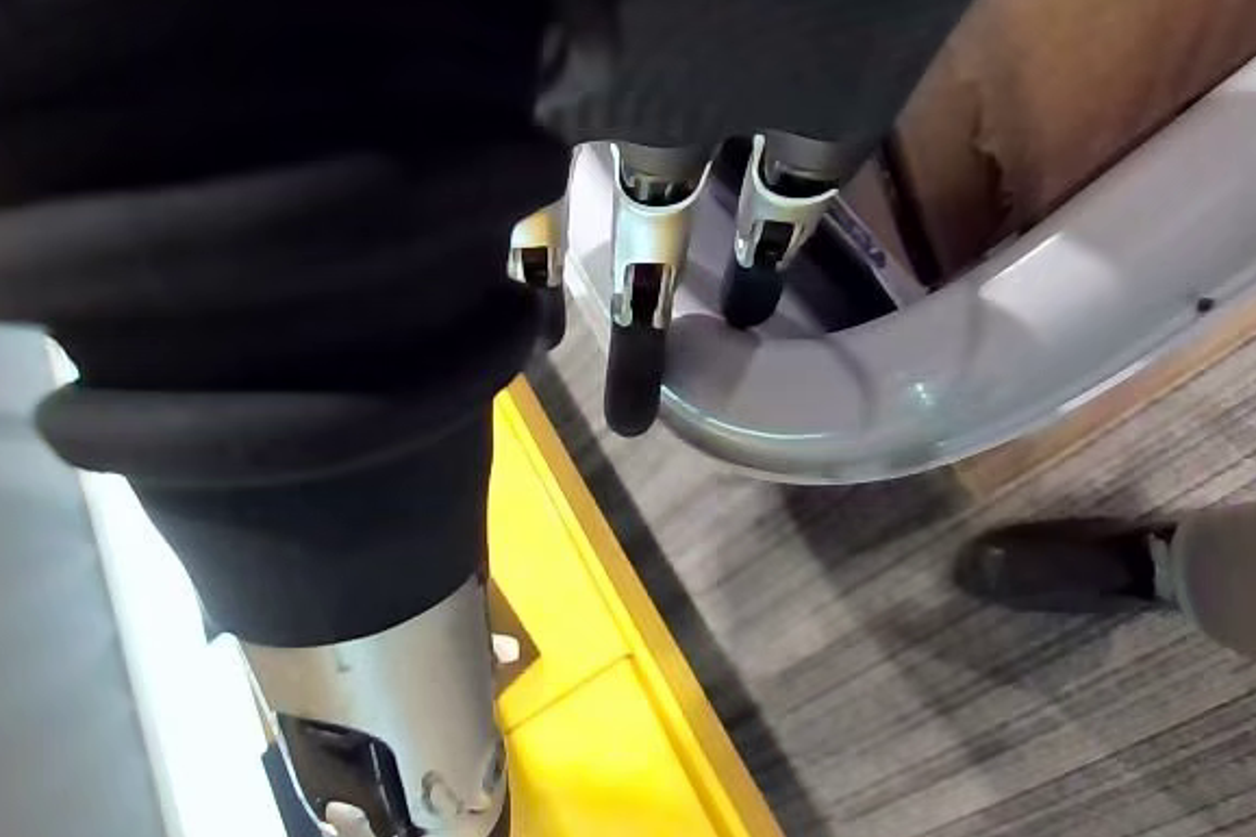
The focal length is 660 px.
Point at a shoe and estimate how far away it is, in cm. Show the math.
Location: (1083, 566)
Endpoints: (1063, 520), (1063, 611)
Apparent span = 611 − 520 = 91 px
Actual span ≈ 7.1 cm
Depth = focal length × actual span / apparent span = 660 × 7.1 / 91 = 51.5 cm
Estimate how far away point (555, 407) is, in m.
0.797
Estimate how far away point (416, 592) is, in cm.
6.9
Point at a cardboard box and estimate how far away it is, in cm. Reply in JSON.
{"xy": [1078, 51], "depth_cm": 8.2}
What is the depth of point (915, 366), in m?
0.107
